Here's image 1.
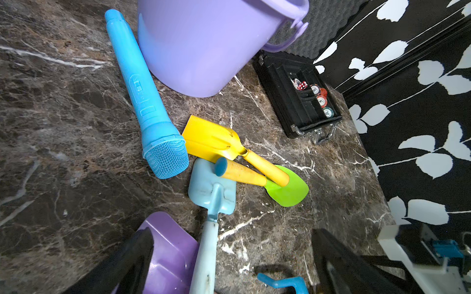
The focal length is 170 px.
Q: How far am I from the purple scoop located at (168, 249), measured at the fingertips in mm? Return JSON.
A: {"result_mm": 116}
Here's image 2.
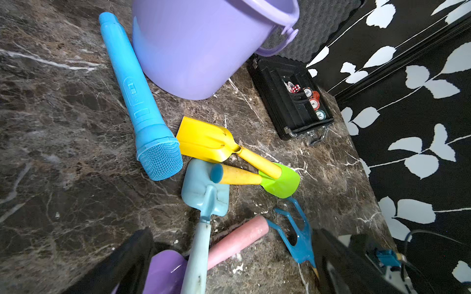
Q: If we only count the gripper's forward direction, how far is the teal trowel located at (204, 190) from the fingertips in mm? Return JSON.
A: {"result_mm": 98}
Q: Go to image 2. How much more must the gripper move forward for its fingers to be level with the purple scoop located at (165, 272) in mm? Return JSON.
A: {"result_mm": 35}
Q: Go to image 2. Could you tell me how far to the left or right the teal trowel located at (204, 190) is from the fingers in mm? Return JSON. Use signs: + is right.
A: {"right_mm": -34}
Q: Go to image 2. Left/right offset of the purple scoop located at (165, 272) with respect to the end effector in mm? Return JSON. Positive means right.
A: {"right_mm": -69}
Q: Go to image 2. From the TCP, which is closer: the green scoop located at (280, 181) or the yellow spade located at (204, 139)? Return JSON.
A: {"result": "yellow spade"}
